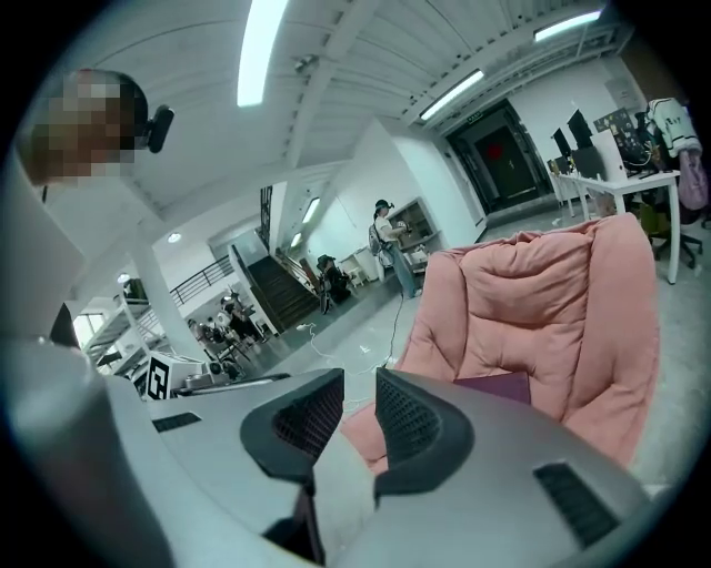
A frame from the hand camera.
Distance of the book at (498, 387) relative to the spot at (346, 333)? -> 2.43 metres
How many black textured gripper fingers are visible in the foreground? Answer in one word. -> Two
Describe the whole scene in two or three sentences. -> A fisheye view looks past a grey gripper toward a cushioned pink chair in a large white-walled indoor space. A person stands in the middle distance, with a staircase and railings to the left and a white desk with screens to the right. Long bright lights run along the ceiling, and part of another person with a blurred face appears at the upper left.
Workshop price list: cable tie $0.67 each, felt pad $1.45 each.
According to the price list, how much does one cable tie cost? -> One cable tie costs $0.67.
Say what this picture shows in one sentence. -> A gripper with black textured fingers faces a padded pink chair with a flat purple item on its seat, inside a large bright room.
